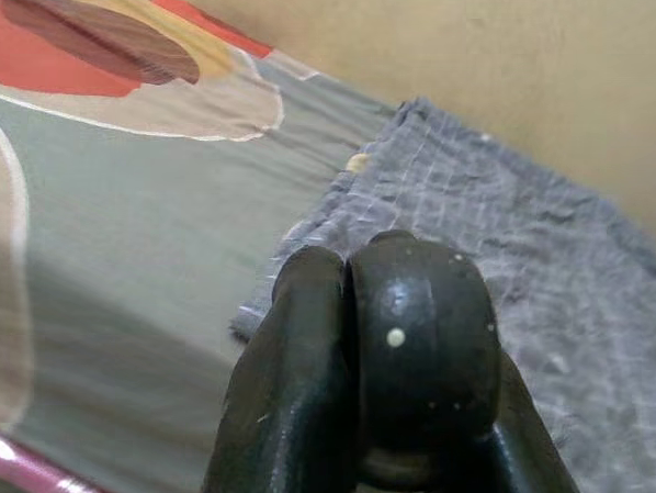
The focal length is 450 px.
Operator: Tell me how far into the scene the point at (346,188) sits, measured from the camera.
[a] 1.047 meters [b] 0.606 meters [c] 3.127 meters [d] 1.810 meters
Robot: b
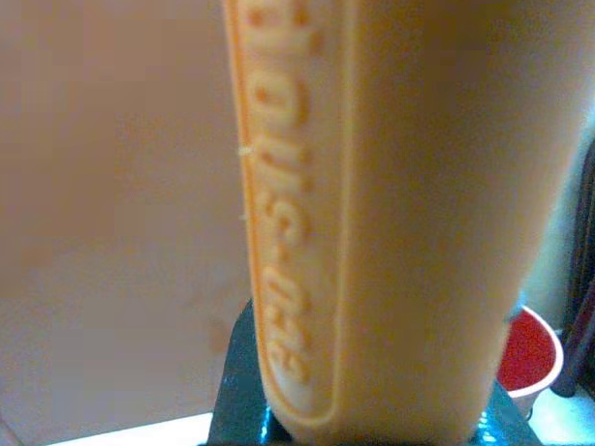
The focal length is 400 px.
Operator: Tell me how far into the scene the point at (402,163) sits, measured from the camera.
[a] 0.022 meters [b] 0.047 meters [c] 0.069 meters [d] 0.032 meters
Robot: b
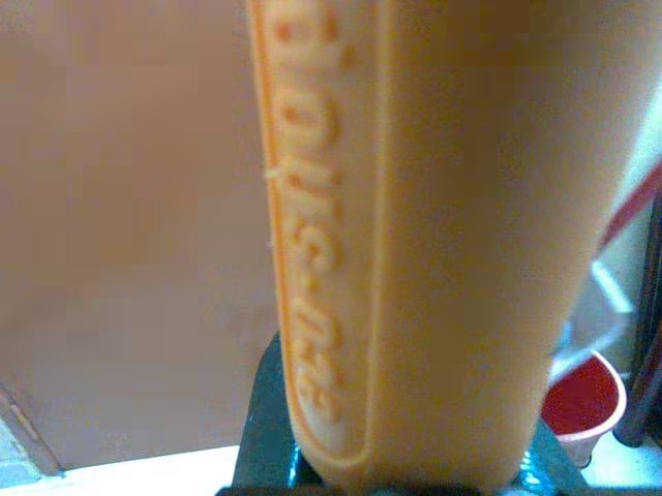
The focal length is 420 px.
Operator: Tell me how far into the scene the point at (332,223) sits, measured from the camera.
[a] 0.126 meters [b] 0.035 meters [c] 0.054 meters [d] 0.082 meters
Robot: c
